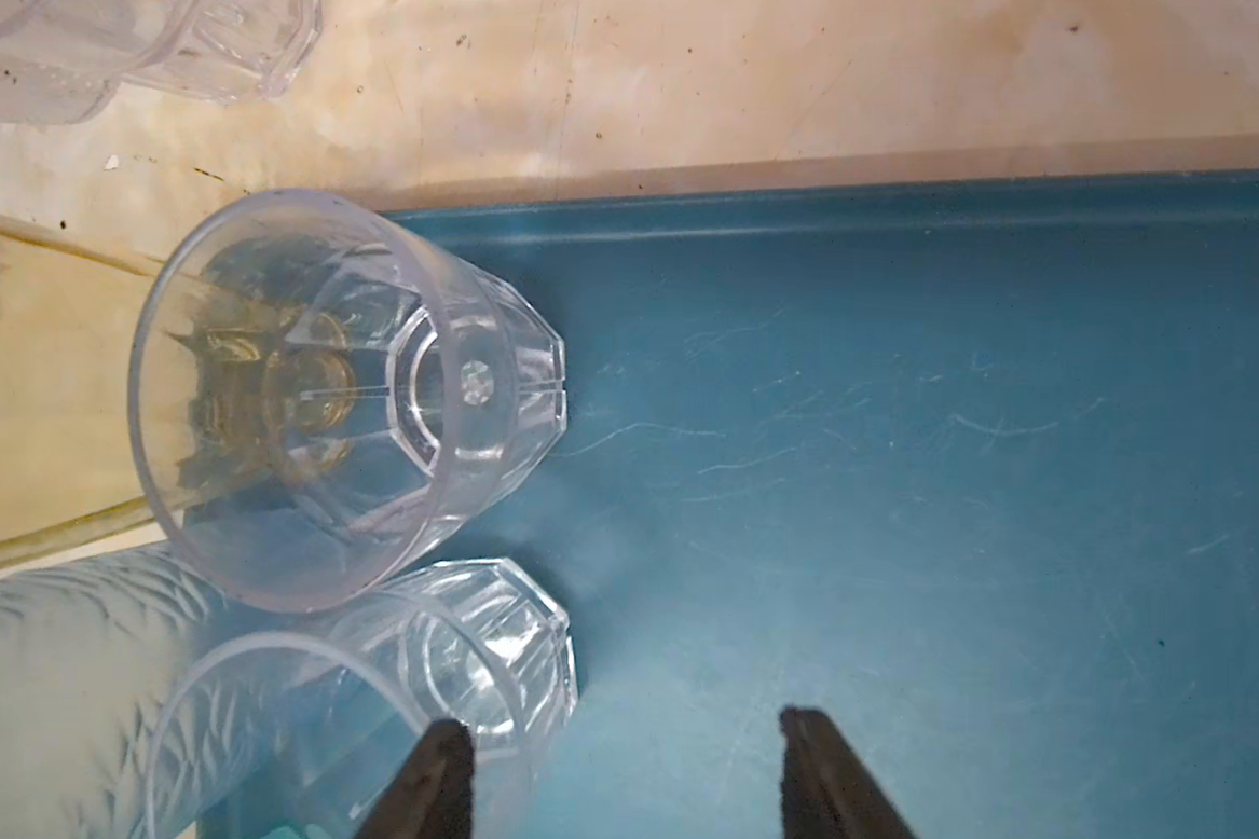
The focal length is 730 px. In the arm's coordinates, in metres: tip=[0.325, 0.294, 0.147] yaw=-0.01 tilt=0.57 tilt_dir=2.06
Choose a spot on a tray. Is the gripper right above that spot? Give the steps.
Tray: at (1069, 478)
Going straight down, the gripper lands at: (747, 560)
Offset right in the picture ~ 0.087 m
Offset up in the picture ~ 0.027 m
Picture right, in the arm's axes = (cos(yaw), sin(yaw)) = (cos(-0.01), sin(-0.01)) = (1.000, -0.010)
Picture up, in the arm's axes = (-sin(yaw), cos(yaw)) = (0.010, 1.000)
Move = offset right * picture right + offset up * picture up = 0.087 * (1.000, -0.010) + 0.027 * (0.010, 1.000) = (0.087, 0.026) m
Goal = tip + move = (0.325, 0.294) + (0.087, 0.026) = (0.412, 0.320) m
Length of the move = sqrt(0.087**2 + 0.026**2) = 0.091 m
Lined up (within 0.02 m)? 0.091 >= 0.02, so no
